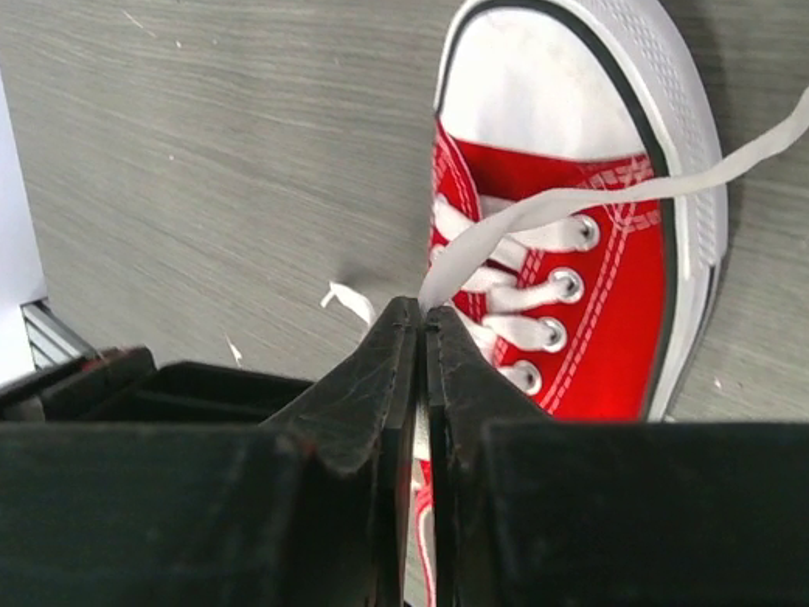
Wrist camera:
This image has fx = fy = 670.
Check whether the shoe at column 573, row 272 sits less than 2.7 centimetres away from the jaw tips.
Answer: No.
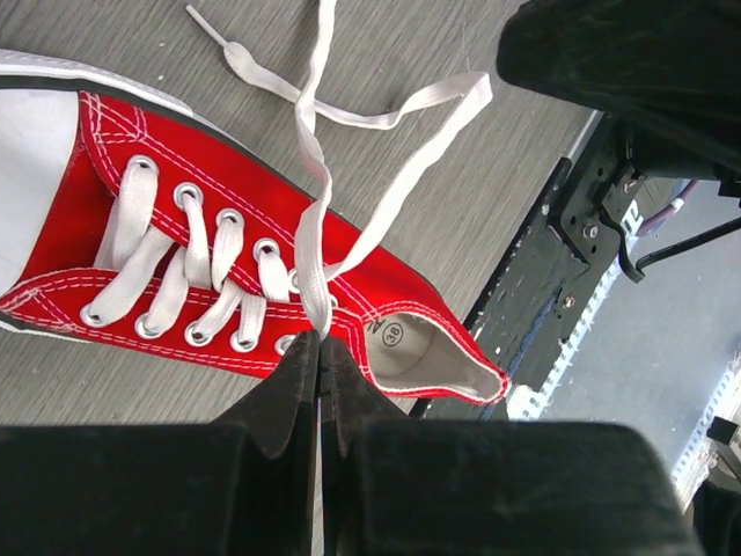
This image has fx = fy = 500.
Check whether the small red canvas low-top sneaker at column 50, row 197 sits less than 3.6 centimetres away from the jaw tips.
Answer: No.
